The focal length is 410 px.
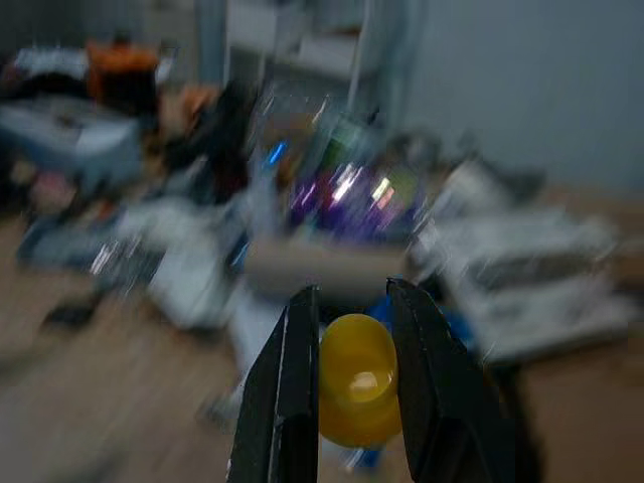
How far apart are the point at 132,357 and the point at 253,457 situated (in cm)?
19.4

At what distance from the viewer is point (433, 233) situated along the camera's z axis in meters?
0.292

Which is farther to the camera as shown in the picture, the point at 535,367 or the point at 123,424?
the point at 535,367

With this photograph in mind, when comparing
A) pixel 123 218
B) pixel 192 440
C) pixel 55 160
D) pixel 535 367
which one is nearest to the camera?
pixel 192 440

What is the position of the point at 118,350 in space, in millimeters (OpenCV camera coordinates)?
(-115, 65, 230)

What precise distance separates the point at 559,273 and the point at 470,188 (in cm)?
9.4

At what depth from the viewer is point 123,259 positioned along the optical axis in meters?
0.257

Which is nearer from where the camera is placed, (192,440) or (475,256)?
(192,440)

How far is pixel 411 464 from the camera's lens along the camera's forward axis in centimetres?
7.6

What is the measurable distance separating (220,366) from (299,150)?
0.169 m

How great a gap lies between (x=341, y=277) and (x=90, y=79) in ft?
1.241

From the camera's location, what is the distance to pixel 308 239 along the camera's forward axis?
26.9 centimetres

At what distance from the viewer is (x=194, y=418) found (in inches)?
7.76

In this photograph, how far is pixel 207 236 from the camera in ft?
0.972

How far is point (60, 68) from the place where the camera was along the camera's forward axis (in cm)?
40.9

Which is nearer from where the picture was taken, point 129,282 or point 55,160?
point 129,282

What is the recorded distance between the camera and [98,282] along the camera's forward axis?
27.2 cm

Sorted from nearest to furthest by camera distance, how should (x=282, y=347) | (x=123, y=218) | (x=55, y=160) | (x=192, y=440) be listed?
(x=282, y=347) < (x=192, y=440) < (x=123, y=218) < (x=55, y=160)

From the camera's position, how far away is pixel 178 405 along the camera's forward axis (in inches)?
7.98

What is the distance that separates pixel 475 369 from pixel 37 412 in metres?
0.210

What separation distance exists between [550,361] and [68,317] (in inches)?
11.41

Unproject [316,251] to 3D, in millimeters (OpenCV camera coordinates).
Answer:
(-4, 9, 251)

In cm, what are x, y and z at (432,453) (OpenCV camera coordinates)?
(1.9, 3.7, 6.9)
